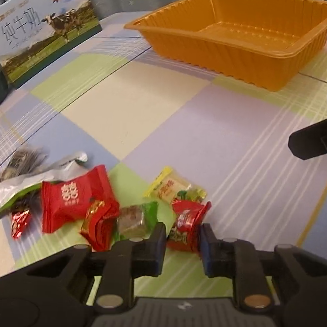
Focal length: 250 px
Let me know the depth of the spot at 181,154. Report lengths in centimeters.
22.8

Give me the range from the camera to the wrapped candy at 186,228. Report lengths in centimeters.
15.0

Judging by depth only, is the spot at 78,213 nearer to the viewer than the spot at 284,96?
yes

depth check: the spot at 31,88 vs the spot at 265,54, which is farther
spot at 31,88

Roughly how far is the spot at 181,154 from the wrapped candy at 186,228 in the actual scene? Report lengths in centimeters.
9.2

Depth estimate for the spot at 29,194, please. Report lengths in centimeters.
21.6

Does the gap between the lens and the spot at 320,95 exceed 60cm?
no

